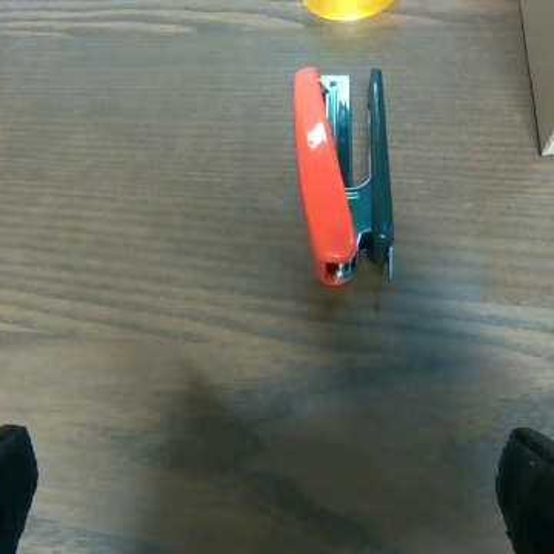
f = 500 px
Q: Determine how far the end effector tips are from the red stapler near <345, 206>. Tell me briefly.
A: 11.0 cm from the fingertips.
